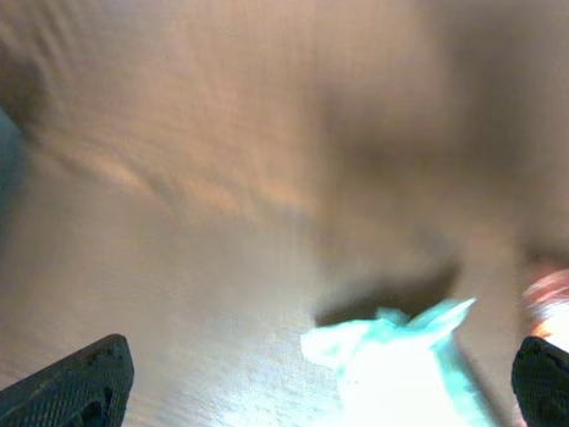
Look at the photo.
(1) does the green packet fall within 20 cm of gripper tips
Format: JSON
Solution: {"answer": true}
